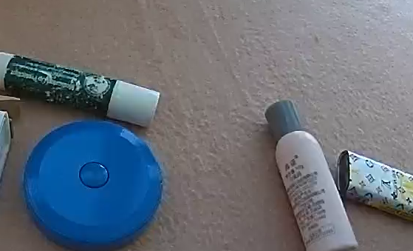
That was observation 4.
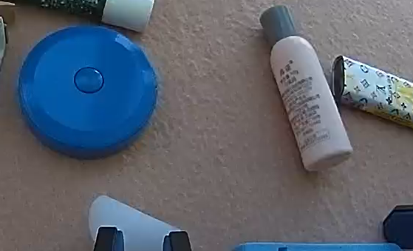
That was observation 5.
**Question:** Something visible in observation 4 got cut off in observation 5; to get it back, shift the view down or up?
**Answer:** Up

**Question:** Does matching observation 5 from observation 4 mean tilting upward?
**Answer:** No

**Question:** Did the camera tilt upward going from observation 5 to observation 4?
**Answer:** Yes

